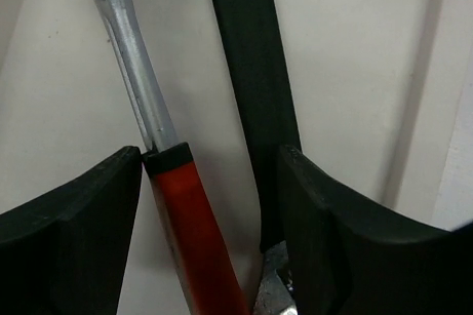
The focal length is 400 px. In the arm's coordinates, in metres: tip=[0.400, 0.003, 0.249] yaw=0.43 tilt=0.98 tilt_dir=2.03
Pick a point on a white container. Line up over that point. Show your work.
White container: pixel (10, 104)
Going straight down, the gripper lands at: (212, 152)
Gap right in the picture ≈ -0.084 m
Gap up in the picture ≈ 0.021 m
Picture right, in the arm's axes = (cos(yaw), sin(yaw)) = (cos(0.43), sin(0.43)) = (0.909, 0.417)
Picture up, in the arm's axes = (-sin(yaw), cos(yaw)) = (-0.417, 0.909)
Move = gap right × picture right + gap up × picture up = -0.084 × (0.909, 0.417) + 0.021 × (-0.417, 0.909) = (-0.085, -0.016) m
Target = tip + move = (0.400, 0.003) + (-0.085, -0.016) = (0.315, -0.013) m
Distance to move = √((-0.085)² + (-0.016)²) = 0.086 m
Lined up to begin with (within 0.02 m)? 0.086 ≥ 0.02, so no
